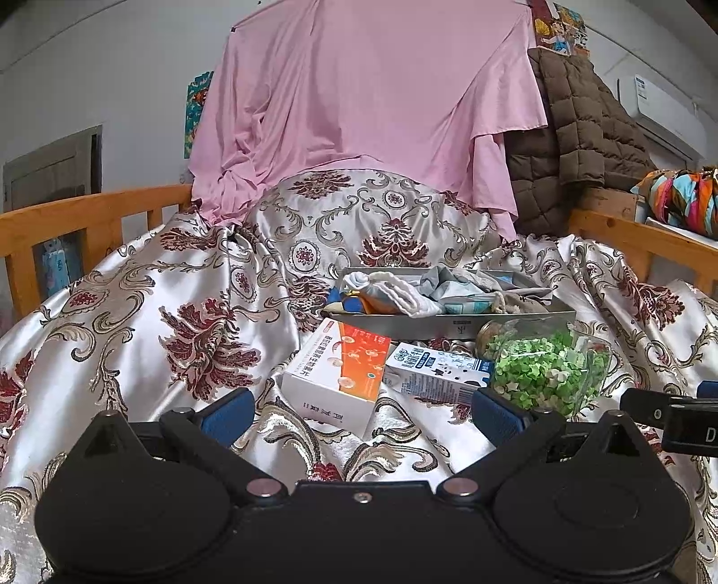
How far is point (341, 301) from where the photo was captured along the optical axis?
0.441 m

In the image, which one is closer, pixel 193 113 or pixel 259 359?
pixel 259 359

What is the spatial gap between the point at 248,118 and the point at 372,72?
498 mm

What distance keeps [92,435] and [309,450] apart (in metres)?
0.145

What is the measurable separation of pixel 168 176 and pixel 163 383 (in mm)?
1280

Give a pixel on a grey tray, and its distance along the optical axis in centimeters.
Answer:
(431,325), 42.3 centimeters

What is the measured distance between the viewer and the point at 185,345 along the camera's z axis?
0.296 m

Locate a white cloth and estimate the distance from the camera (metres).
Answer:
(404, 292), 0.401 metres

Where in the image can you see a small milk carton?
(435, 373)

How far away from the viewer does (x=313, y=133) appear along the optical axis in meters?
1.107

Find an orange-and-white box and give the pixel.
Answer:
(341, 373)

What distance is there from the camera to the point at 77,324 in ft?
0.796

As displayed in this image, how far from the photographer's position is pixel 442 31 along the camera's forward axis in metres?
0.980

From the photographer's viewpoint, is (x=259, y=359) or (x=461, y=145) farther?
(x=461, y=145)

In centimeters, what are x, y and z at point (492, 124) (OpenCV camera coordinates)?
(39.2, -56.1, 85.4)

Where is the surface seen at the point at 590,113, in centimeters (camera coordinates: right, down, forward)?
(63.1, -54.4, 65.3)

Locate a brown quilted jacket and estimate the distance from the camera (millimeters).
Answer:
(579, 126), 674 millimeters

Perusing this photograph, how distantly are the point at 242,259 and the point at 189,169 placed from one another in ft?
2.636

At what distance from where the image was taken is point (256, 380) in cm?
31.0

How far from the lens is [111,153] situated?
1.078 meters

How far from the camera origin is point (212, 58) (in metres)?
0.989

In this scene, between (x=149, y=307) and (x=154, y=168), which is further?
(x=154, y=168)

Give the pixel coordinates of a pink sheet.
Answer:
(359, 99)
